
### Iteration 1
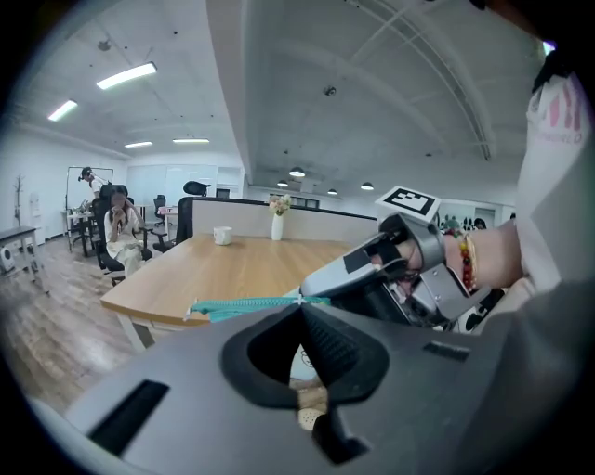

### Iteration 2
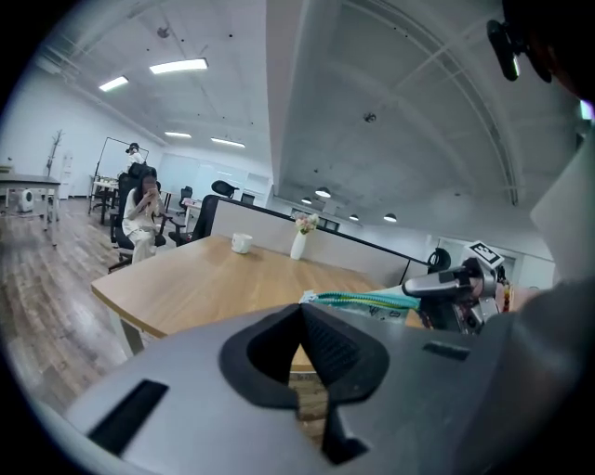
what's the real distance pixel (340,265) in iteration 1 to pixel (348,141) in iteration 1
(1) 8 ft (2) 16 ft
(2) 16 ft
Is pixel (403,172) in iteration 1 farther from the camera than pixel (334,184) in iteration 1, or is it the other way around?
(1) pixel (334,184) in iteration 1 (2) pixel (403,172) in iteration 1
(1) pixel (334,184) in iteration 1
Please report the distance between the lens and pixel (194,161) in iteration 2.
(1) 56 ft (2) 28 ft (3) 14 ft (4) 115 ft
(3) 14 ft
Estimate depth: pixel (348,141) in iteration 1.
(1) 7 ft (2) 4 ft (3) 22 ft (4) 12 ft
(4) 12 ft
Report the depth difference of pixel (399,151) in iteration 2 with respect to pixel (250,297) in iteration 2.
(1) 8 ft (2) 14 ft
(1) 8 ft
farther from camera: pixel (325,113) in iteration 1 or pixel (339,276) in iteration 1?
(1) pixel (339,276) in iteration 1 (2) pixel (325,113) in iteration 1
(2) pixel (325,113) in iteration 1
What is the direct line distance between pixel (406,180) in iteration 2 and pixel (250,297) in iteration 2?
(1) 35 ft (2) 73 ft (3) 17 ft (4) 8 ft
(3) 17 ft
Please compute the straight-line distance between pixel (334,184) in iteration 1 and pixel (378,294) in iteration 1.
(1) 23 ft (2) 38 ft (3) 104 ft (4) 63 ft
(1) 23 ft
